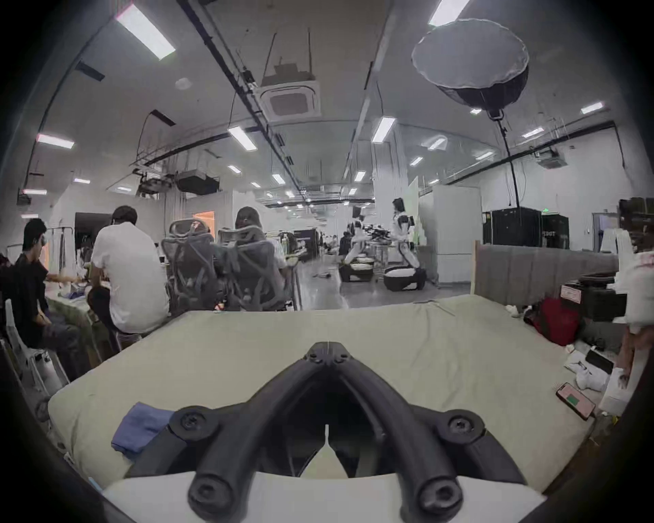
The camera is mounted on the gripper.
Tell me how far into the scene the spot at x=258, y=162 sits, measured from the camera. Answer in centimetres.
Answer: 664.6 cm.
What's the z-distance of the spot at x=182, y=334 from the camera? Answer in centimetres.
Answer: 75.7 cm.
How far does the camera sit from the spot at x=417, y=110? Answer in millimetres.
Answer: 4501 mm.
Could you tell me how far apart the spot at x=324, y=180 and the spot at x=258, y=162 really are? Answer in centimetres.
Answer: 296.3 cm.
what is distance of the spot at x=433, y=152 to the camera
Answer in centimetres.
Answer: 605.6 cm.
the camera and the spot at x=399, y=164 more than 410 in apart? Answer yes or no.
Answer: No.
